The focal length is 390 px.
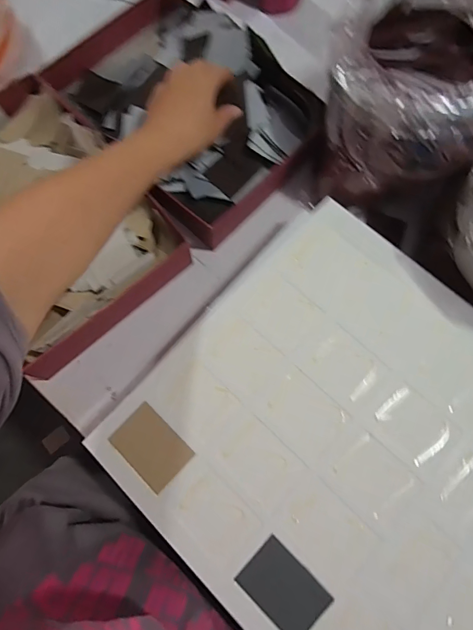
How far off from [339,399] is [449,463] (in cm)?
10.7

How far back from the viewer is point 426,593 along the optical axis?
321 millimetres

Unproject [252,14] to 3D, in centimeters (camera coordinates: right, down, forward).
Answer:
(2.3, -42.8, 55.5)

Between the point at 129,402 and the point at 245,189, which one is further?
the point at 245,189

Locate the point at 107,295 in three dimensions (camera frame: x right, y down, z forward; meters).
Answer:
(-0.130, -0.019, 0.394)

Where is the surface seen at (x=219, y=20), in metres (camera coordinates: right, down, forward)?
(-0.020, -0.351, 0.464)

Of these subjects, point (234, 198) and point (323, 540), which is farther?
point (234, 198)

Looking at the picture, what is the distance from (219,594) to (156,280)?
296mm

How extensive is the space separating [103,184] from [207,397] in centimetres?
20.3

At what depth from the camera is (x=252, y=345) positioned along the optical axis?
0.38 m

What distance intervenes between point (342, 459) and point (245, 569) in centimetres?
12.3

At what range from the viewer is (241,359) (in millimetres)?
378

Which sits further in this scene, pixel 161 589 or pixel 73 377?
pixel 73 377

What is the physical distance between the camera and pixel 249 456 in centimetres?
35.5

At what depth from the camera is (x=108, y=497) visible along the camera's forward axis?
40.4 centimetres

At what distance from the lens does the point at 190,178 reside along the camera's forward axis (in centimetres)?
45.0

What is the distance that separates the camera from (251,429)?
0.36 m

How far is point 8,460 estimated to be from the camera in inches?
39.85

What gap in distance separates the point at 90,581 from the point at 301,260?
0.34m

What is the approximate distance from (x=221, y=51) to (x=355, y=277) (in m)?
0.32

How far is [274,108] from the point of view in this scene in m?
0.46
